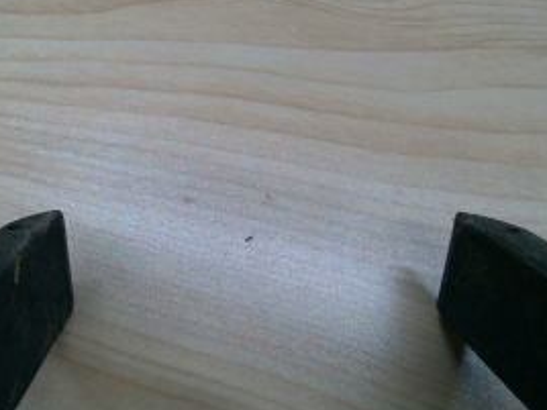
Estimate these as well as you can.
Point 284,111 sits 5.0 inches from the camera.
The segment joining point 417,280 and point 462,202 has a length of 1.0 inches.
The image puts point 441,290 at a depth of 4.1 inches.
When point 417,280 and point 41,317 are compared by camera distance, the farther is point 417,280.
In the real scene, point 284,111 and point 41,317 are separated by 3.3 inches, point to point.
